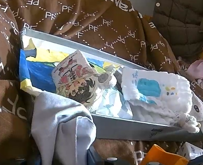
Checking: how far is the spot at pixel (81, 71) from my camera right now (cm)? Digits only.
23.4
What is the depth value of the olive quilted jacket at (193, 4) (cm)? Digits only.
82.2
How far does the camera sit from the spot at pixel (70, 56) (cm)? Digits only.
26.4
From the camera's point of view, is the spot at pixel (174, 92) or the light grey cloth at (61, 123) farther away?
spot at pixel (174, 92)
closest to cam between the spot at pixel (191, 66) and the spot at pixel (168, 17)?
spot at pixel (191, 66)
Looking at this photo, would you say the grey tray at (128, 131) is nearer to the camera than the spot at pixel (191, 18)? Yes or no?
yes
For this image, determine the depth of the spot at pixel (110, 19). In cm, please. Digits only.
63.4
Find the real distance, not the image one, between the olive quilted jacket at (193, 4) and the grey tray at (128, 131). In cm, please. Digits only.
86.1
